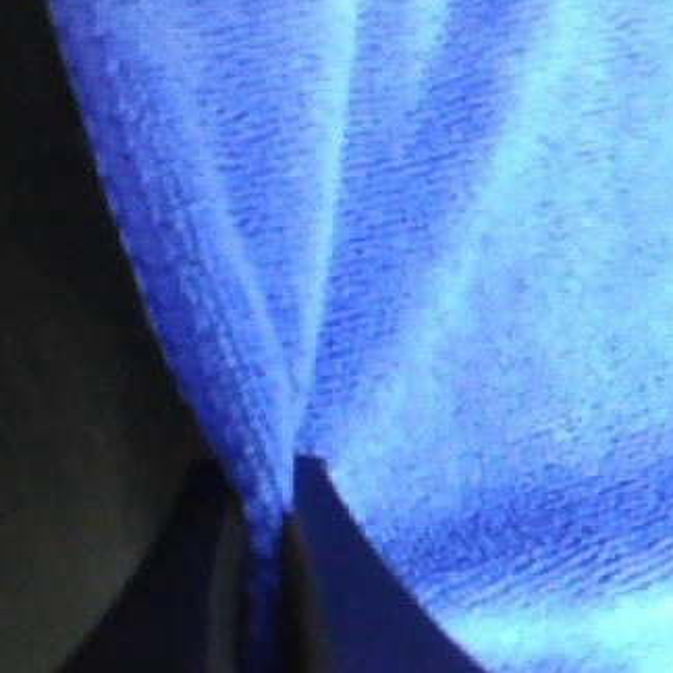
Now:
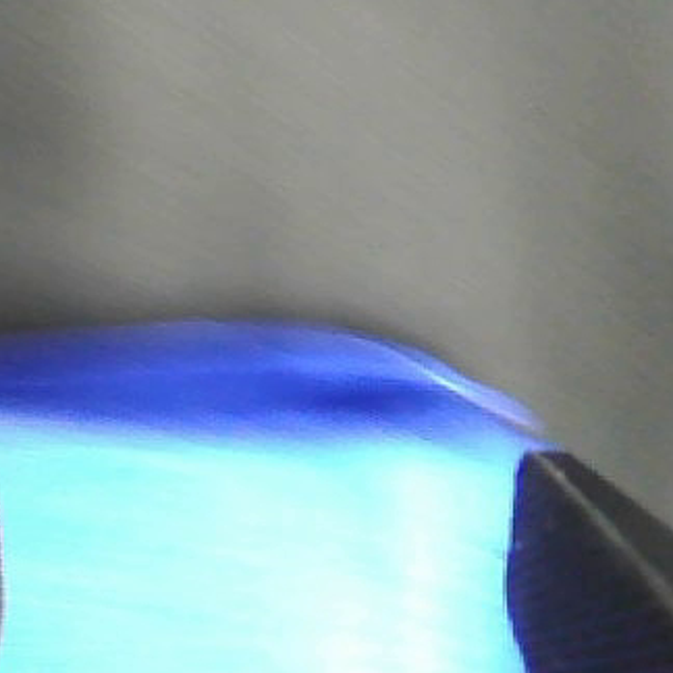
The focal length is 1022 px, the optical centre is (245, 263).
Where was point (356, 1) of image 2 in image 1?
out of view
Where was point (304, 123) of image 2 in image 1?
out of view
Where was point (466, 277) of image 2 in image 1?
out of view
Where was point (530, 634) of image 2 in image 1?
on the gripper
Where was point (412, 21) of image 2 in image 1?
out of view
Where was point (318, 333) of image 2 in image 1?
out of view
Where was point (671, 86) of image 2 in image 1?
out of view
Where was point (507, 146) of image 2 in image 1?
out of view
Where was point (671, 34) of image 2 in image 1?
out of view
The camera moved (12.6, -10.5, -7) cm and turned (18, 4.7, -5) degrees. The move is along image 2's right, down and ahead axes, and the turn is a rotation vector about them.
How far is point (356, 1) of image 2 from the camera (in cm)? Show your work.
Match in image 1: out of view, so can't triangulate
Depth by eye ≈ 28.6 cm
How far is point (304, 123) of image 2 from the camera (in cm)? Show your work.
Match in image 1: out of view, so can't triangulate
Depth by eye ≈ 27.8 cm
